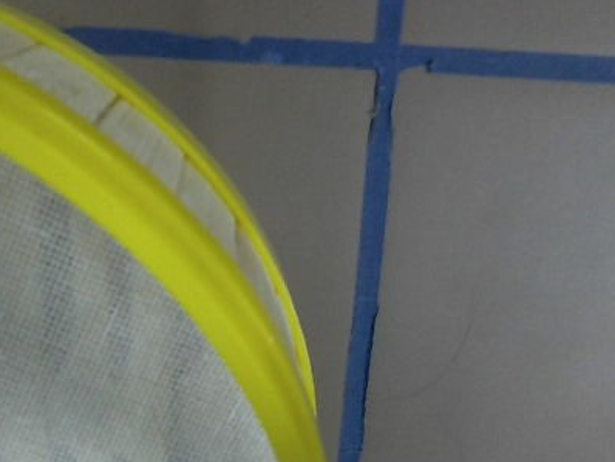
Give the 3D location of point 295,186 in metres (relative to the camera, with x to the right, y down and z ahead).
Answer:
(-0.005, -0.017, 0.279)

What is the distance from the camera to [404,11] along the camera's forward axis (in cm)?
26.6

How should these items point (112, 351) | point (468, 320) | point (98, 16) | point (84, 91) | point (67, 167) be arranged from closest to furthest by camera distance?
1. point (67, 167)
2. point (84, 91)
3. point (112, 351)
4. point (98, 16)
5. point (468, 320)

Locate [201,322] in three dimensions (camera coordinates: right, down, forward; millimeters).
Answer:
(-18, 16, 121)

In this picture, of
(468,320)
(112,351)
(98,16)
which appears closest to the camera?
(112,351)

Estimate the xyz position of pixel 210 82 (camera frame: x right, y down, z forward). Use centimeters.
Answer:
(-3.6, -5.5, 26.7)

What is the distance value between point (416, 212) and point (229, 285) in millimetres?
175

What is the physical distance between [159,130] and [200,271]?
46 millimetres

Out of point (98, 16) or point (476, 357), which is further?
point (476, 357)

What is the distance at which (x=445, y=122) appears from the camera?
0.278 m

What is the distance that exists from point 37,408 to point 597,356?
235mm

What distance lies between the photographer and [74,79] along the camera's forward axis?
0.135 metres

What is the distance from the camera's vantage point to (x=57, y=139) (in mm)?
110

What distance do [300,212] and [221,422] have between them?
0.131m

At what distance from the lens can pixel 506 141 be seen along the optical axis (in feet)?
0.926

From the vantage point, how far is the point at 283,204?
0.922ft

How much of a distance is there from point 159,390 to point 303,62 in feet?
0.477

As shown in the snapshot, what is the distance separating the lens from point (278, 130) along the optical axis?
0.273m

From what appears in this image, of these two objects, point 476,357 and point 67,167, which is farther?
point 476,357

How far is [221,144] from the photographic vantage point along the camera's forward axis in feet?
0.895

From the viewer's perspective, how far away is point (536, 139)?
0.929 feet

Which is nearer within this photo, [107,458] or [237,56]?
[107,458]

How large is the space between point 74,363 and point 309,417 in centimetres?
6.8
